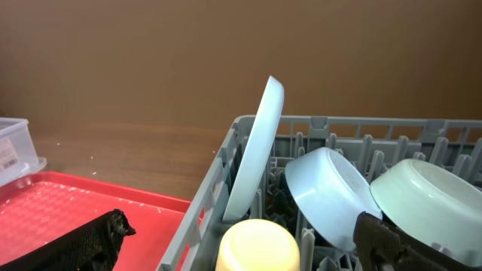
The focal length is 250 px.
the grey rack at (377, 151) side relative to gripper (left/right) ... right
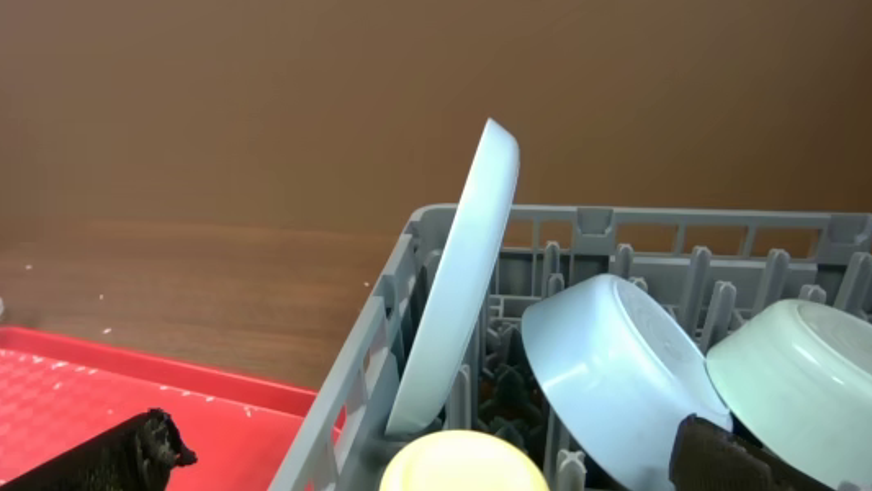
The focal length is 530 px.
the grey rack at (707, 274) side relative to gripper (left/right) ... right
